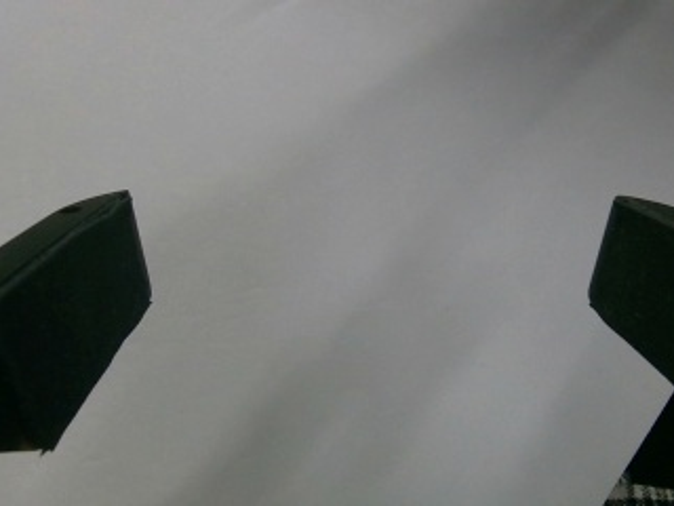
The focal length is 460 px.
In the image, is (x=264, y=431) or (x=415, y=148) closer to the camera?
(x=264, y=431)

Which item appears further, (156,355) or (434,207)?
(434,207)

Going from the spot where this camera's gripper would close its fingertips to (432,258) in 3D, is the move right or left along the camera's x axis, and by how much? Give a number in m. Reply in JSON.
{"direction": "right", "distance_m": 0.032}

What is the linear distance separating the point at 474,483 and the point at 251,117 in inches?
6.93

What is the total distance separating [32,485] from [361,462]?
0.10m

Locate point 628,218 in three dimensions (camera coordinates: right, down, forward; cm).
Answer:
(5.3, -0.6, 8.2)

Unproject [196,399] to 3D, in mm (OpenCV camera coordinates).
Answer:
(-47, 49, 153)

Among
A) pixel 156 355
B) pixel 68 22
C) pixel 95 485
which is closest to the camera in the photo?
pixel 95 485

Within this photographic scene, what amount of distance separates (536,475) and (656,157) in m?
0.16

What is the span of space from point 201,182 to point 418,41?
139 mm

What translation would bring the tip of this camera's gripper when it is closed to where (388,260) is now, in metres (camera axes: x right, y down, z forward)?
(0.014, 0.007, 0.072)

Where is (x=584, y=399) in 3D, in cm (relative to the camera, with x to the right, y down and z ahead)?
(8.5, 5.0, 15.5)

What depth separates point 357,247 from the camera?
18.3 centimetres

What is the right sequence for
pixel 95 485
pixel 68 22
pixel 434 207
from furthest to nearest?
pixel 68 22 → pixel 434 207 → pixel 95 485

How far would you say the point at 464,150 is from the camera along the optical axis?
0.21 m

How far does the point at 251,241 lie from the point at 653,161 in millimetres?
185

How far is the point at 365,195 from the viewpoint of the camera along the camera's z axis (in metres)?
0.20

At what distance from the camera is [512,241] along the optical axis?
0.18 metres

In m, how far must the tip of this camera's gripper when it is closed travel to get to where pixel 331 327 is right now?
0.07

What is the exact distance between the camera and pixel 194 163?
0.20 meters

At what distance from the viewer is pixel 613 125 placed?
21.7 cm

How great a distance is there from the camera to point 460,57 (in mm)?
238

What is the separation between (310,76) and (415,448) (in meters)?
0.18

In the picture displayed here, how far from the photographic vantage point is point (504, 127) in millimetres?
215

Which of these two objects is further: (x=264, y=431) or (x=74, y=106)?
(x=74, y=106)

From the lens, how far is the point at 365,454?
0.15 m

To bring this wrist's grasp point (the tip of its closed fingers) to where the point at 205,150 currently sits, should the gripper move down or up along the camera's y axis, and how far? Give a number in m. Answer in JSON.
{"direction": "up", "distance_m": 0.041}
